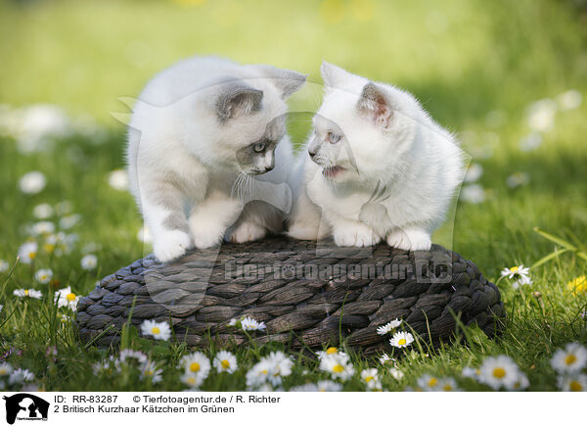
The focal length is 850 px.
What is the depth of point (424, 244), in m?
0.768
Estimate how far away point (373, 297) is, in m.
0.725
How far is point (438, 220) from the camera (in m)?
0.791
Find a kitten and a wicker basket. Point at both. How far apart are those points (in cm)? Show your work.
Kitten: at (209, 153), depth ≈ 74.3 cm
Wicker basket: at (296, 294), depth ≈ 71.5 cm
Difference across the image ≈ 14.2 cm
Depth difference = 74.3 - 71.5 = 2.8 cm
Distance = sqrt(difference across the image^2 + depth difference^2) = sqrt(14.2^2 + 2.8^2) = 14.5 cm
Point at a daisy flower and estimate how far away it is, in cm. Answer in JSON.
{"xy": [499, 372], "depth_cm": 64.4}
